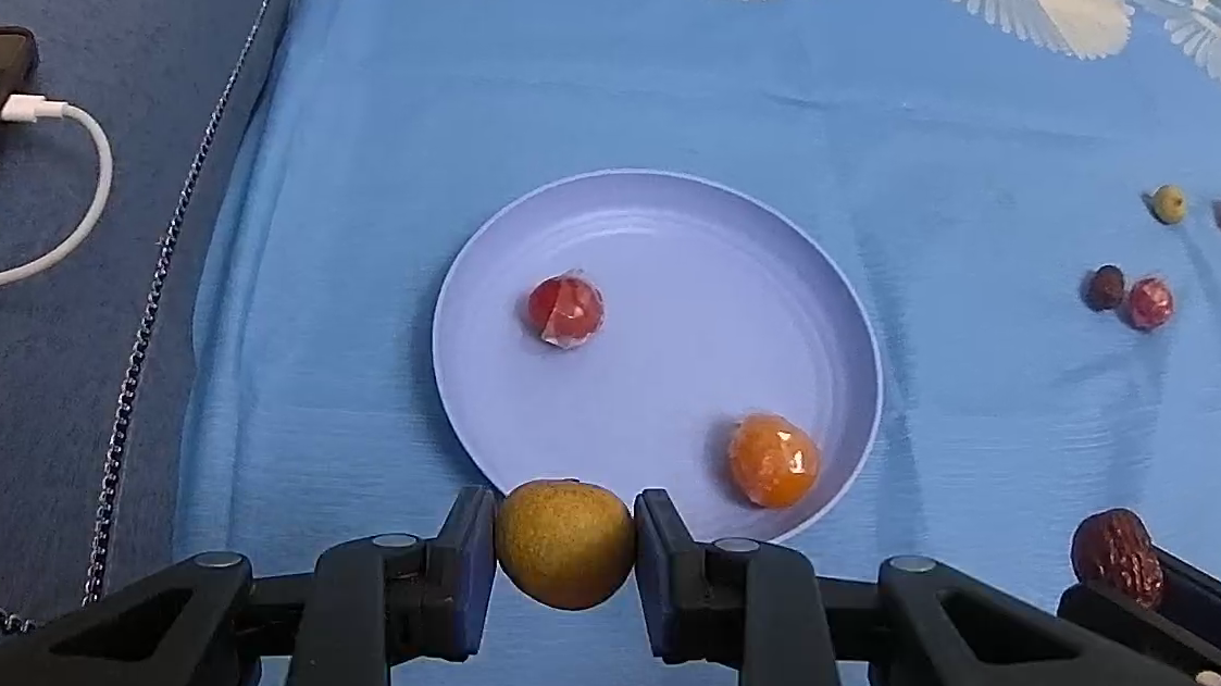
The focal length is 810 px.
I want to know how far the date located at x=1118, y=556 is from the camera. 0.155m
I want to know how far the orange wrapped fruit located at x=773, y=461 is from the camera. 0.316m
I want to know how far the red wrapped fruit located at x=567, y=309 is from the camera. 0.352m
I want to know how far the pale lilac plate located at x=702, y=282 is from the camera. 0.389m
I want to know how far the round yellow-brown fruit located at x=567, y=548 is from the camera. 0.133m
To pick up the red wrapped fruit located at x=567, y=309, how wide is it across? 0.034m
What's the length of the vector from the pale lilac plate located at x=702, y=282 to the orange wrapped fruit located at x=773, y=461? 0.106m
